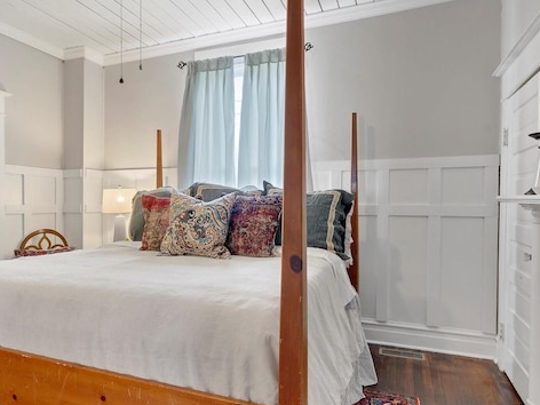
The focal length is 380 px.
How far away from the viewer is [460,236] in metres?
2.79

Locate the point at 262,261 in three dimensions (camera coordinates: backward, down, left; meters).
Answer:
(-1.94, 0.30, 0.04)

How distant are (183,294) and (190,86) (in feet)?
8.68

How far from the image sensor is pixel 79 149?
11.8ft

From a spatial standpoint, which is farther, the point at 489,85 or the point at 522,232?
the point at 489,85

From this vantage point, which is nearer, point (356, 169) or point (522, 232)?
point (522, 232)

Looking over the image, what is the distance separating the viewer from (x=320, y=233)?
2325mm

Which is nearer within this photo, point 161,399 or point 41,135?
point 161,399

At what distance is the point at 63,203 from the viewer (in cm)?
367

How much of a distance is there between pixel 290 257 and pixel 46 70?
3.60 meters

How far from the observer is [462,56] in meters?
2.80

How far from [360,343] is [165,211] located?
1.40m

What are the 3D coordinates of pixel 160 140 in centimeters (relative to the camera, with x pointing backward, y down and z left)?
(-333, -56, 99)

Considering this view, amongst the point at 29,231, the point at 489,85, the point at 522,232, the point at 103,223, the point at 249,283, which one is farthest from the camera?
the point at 103,223

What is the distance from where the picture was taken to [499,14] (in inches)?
107

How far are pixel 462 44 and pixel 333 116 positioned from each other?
3.22 ft

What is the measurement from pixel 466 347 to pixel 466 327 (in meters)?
0.13

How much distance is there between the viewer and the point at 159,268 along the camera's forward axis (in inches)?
63.9

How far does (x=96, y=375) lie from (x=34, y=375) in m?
0.28

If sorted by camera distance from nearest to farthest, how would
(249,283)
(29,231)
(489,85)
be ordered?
(249,283) → (489,85) → (29,231)

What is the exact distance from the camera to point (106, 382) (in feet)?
3.77

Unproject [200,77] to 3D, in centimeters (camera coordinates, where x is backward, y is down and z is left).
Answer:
(-341, -114, 64)

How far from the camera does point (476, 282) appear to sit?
2.75 m
